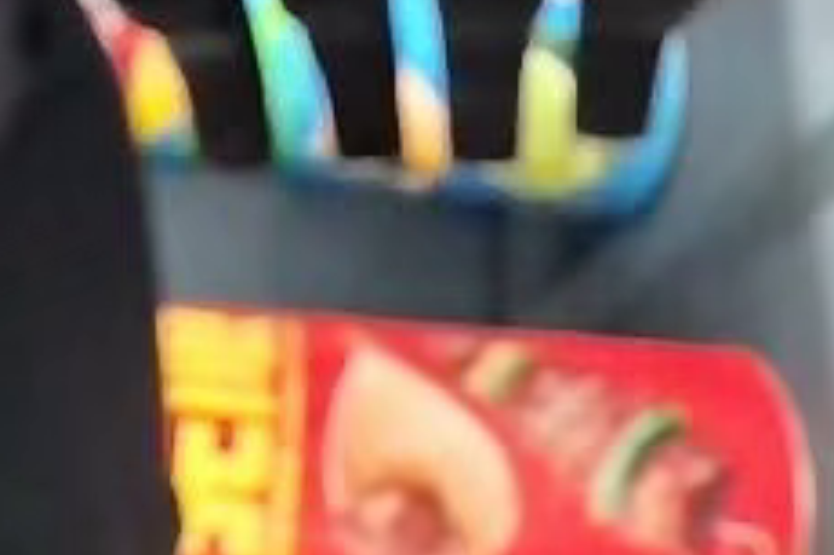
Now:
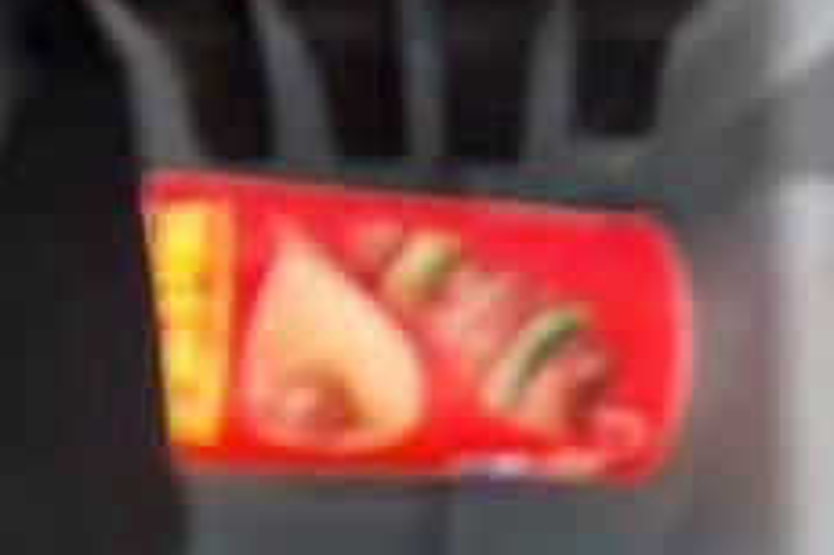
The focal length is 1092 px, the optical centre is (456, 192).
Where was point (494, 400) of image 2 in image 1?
[600, 510]
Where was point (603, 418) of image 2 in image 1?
[725, 535]
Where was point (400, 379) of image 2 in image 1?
[493, 484]
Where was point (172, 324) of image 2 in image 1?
[238, 423]
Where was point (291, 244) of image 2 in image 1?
[365, 346]
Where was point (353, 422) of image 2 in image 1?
[444, 539]
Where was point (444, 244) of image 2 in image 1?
[524, 352]
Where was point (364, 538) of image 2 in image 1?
out of view
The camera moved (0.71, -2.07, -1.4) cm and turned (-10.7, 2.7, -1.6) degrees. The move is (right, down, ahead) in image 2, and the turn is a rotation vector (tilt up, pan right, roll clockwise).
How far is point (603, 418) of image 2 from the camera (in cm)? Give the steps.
In image 1: (725, 535)
Lens distortion: small
Without the rotation = (725, 535) rotated by (10.7, -2.7, 1.6) degrees = (655, 325)
Parallax in y = 325 − 418 = -93 px
Pixels from centre = 325 − 192 = 133 px
Depth = (focal length × move down − pixels from centre × move ahead) / parallax = (1092 × (-2.07) − 133 × (-1.4)) / (-93) = (-2260.44 − (-186.2)) / (-93) = -2074.24 / (-93) = 22.3 cm
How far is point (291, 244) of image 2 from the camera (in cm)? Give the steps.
In image 1: (365, 346)
Lens distortion: small
Without the rotation = (365, 346) rotated by (10.7, -2.7, 1.6) degrees = (312, 138)
Parallax in y = 138 − 244 = -106 px
Pixels from centre = 138 − 192 = -54 px
Depth = (focal length × move down − pixels from centre × move ahead) / parallax = (1092 × (-2.07) − (-54) × (-1.4)) / (-106) = (-2260.44 − 75.6) / (-106) = -2336.04 / (-106) = 22.0 cm
